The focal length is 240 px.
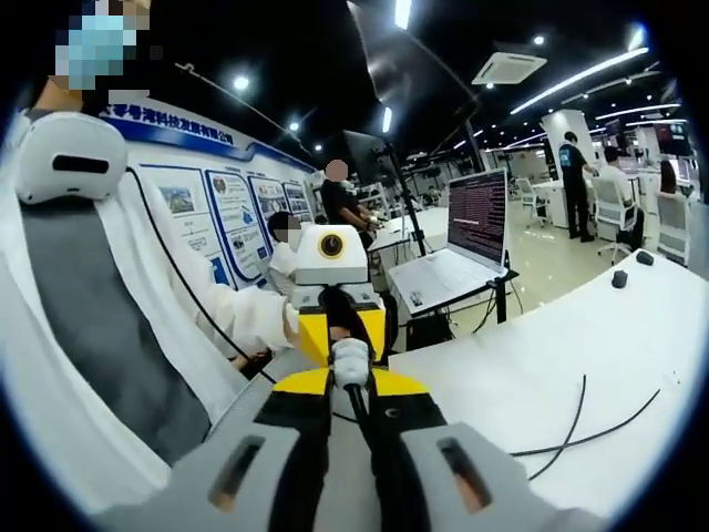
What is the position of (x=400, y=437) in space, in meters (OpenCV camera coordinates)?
(0.014, 0.050, 0.055)

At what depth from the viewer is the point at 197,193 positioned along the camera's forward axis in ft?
5.265

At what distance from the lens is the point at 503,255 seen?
46.0 cm

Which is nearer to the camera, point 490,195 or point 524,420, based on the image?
point 524,420

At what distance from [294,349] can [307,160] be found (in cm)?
485.8

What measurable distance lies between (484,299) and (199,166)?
2.865 meters

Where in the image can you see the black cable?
(362,413)

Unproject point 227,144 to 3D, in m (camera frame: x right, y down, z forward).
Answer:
(-1.478, -1.429, 2.156)

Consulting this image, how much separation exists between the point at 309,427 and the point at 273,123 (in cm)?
407.4

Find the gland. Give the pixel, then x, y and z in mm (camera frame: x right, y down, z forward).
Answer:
(351, 359), at (-1, 49, 118)

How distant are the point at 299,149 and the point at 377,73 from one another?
155.53 inches

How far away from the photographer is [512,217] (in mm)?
4166

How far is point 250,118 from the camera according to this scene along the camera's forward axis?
261.6 centimetres

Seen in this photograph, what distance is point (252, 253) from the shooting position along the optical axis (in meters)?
2.148

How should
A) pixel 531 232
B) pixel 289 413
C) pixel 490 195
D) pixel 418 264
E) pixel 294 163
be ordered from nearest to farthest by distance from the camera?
pixel 289 413 → pixel 490 195 → pixel 418 264 → pixel 531 232 → pixel 294 163

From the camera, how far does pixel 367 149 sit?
135.7 cm

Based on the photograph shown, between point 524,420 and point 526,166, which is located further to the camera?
point 526,166

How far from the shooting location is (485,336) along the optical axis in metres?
0.505

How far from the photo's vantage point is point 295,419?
0.065 metres
